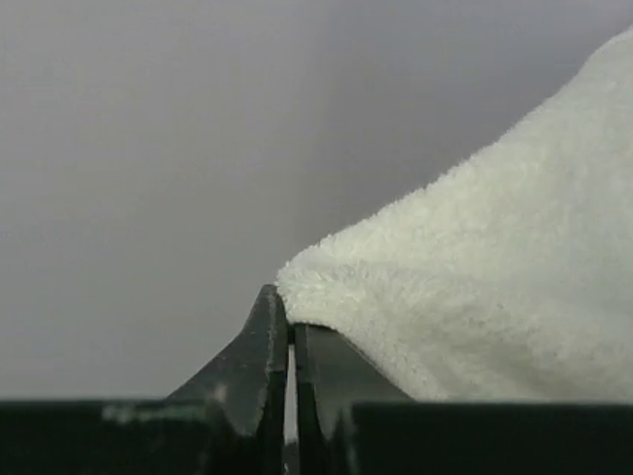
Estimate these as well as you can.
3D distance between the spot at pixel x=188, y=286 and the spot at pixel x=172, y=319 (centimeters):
4.2
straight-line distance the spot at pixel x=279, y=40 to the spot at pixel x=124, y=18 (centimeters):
9.9
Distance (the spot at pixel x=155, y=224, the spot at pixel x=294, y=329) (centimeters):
35.5
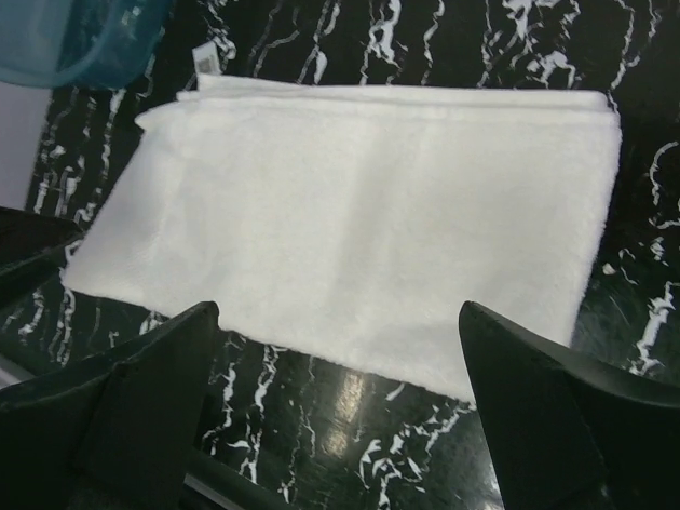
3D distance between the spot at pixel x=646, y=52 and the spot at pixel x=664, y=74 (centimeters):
1.9
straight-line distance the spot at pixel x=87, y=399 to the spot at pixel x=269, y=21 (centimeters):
39.2
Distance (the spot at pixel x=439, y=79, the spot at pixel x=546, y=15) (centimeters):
8.2
